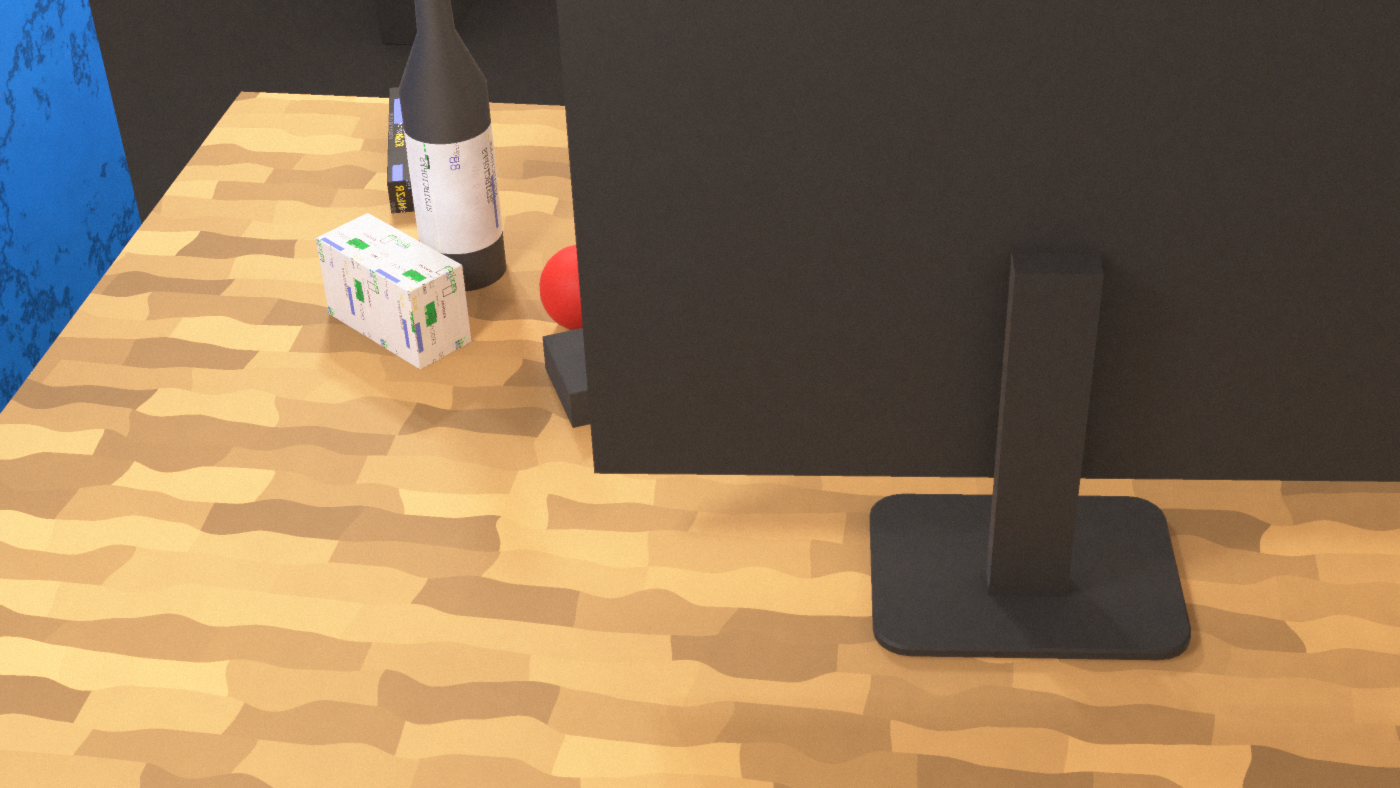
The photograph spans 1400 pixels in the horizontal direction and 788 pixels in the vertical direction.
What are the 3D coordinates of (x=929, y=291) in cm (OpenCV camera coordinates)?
(14.9, -6.6, 122.2)

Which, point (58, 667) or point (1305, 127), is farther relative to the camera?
point (58, 667)

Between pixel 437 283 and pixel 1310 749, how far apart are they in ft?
2.554

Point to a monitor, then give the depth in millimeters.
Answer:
[993,275], 1212 millimeters

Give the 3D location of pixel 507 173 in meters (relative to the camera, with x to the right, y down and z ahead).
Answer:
(-0.191, -0.219, 1.872)

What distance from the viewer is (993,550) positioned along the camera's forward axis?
4.311ft

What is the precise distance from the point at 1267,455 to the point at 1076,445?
0.139 meters

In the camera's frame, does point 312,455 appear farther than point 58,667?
Yes

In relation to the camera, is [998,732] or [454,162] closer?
[998,732]

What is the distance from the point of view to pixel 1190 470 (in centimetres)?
129.7

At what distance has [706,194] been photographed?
118.8 cm

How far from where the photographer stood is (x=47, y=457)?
1519mm

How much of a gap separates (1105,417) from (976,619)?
0.169m

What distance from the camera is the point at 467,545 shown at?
1415 mm

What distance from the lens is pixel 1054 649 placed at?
1.294 meters

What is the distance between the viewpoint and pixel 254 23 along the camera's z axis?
3.672m

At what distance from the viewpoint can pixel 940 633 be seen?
130.9 cm

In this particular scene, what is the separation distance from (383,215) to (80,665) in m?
0.623
